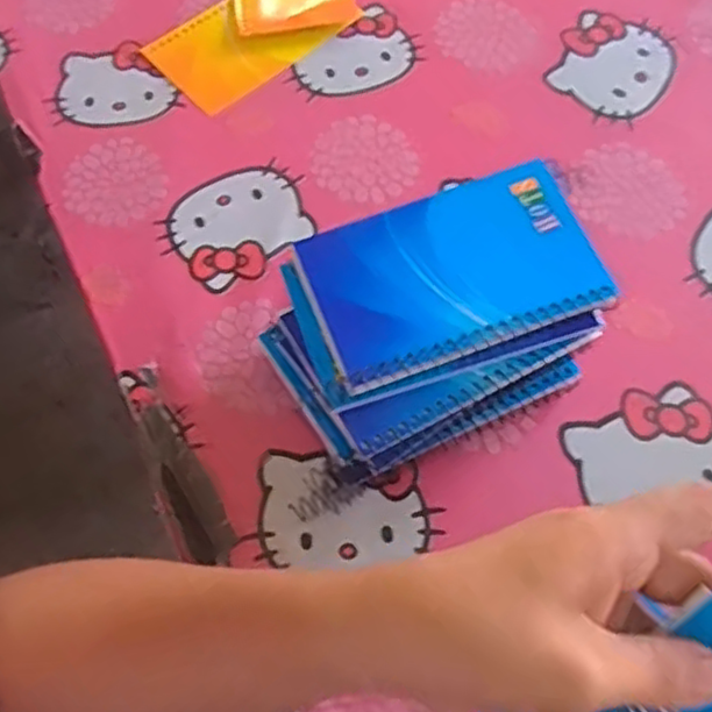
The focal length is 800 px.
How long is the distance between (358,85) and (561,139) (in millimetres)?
132

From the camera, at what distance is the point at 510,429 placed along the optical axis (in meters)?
0.401

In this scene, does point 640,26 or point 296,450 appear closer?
point 296,450

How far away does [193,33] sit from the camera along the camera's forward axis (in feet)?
1.750

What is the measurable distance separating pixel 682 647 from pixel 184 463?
0.767 feet

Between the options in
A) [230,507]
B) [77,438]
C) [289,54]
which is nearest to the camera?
[230,507]

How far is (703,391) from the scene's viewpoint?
1.346 feet

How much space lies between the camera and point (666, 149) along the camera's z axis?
48.0 centimetres

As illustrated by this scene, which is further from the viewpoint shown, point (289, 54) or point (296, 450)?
point (289, 54)

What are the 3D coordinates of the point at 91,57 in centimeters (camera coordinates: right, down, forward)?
(-17.8, -20.1, 52.2)

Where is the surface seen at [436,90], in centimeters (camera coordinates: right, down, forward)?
(5.1, -16.8, 50.1)

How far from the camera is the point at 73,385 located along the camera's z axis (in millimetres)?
1367

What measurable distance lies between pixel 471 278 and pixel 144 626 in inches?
8.00

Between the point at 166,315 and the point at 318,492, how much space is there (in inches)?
5.12

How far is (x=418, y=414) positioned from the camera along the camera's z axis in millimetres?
358

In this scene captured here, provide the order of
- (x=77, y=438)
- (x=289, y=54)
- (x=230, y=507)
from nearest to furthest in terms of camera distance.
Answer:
(x=230, y=507) → (x=289, y=54) → (x=77, y=438)

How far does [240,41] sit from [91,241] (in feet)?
0.566

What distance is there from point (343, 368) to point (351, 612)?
12.6 centimetres

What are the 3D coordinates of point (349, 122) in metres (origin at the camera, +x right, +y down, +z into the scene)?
(-0.004, -0.145, 0.492)

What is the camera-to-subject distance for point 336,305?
367mm

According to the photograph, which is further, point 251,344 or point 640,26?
point 640,26

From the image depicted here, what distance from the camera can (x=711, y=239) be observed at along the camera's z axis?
449mm

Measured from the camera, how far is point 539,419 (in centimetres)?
40.1
